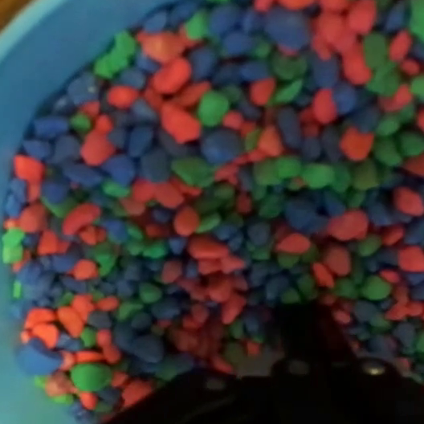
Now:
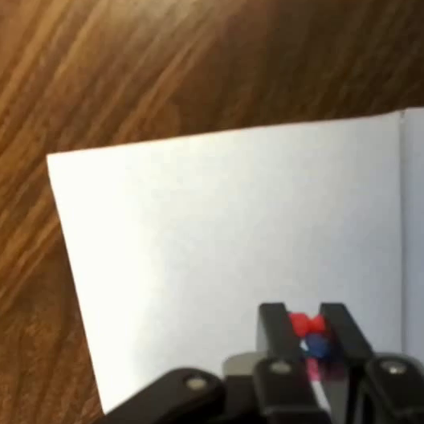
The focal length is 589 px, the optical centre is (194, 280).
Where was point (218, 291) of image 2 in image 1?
out of view
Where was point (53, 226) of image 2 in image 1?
out of view
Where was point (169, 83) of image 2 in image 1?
out of view
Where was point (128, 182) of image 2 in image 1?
out of view
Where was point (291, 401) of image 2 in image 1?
on the gripper
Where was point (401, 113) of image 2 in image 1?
out of view
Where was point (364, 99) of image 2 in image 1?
out of view
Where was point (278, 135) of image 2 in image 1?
out of view
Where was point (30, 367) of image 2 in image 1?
out of view
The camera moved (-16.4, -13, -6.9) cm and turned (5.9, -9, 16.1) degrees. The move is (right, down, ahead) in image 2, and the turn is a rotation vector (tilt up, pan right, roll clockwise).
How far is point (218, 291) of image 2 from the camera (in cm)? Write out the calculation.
Same point in image 1: out of view, so can't triangulate
Estimated depth: about 20.8 cm
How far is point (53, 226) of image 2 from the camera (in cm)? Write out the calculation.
Same point in image 1: out of view, so can't triangulate
Estimated depth: about 20.0 cm
